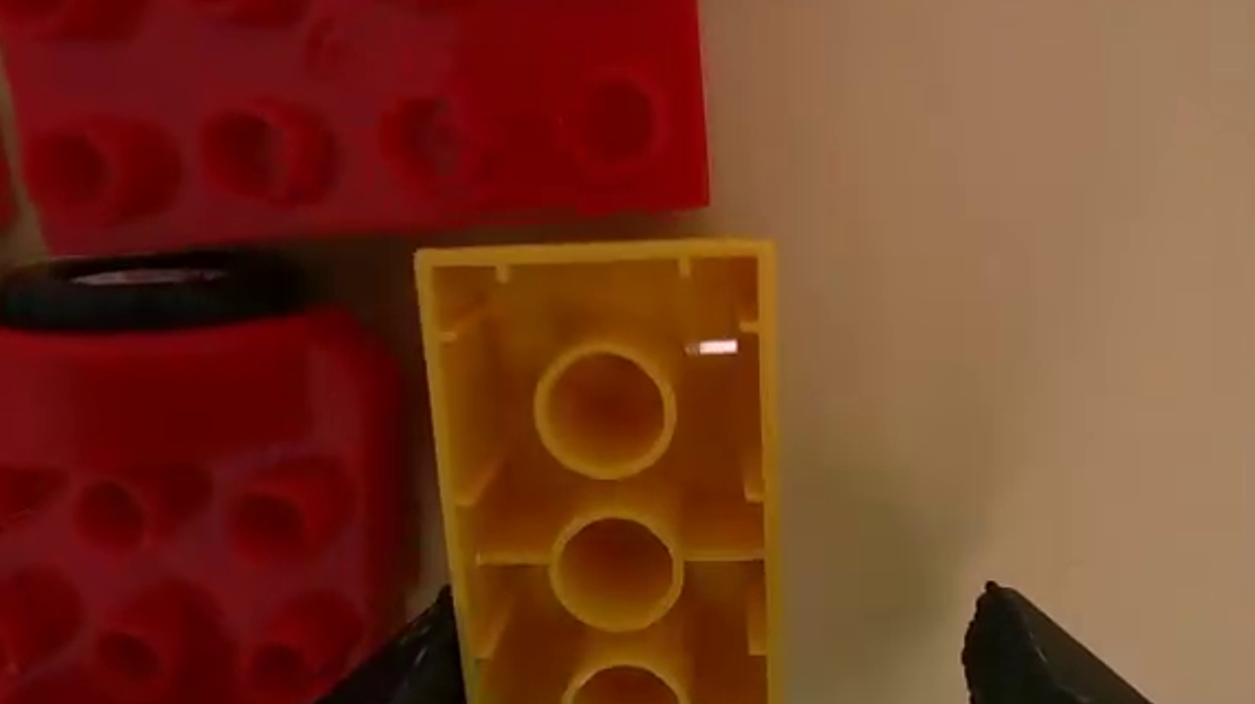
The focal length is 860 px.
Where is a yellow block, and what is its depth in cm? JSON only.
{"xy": [619, 559], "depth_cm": 8.7}
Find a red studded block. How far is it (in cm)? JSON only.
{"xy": [331, 42], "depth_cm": 7.6}
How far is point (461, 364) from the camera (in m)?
0.08
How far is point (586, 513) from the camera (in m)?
0.08
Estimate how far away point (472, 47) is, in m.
0.08
